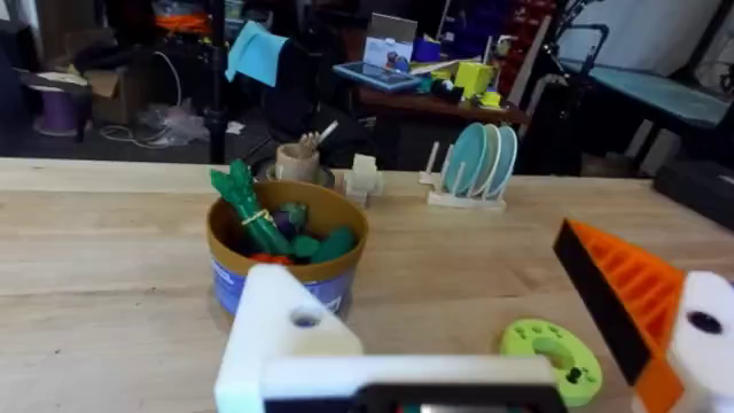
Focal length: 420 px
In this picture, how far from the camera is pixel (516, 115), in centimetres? I'd estimate 163.5 centimetres.
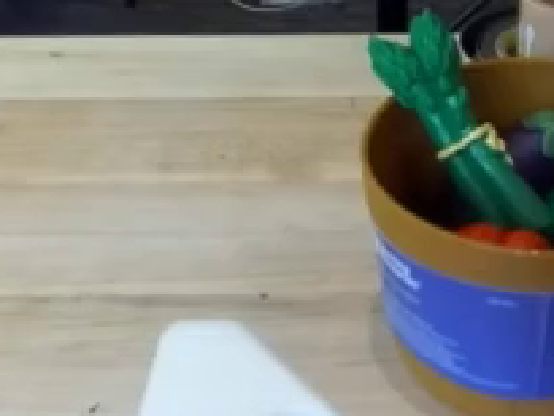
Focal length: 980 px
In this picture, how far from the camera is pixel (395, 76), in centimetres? I'd estimate 38.7 centimetres.
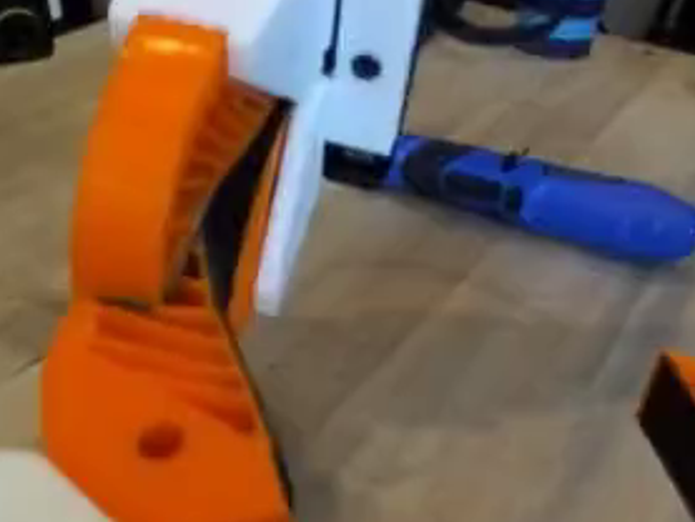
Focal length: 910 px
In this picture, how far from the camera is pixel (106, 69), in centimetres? I'd estimate 76.9 centimetres.
